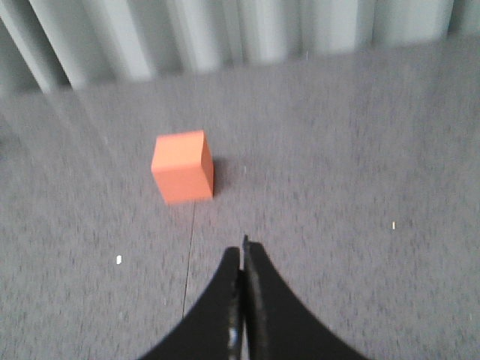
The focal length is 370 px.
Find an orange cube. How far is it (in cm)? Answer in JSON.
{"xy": [182, 164], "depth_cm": 42.0}
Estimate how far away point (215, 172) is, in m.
0.49
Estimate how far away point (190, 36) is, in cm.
68.4
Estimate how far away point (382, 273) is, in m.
0.36
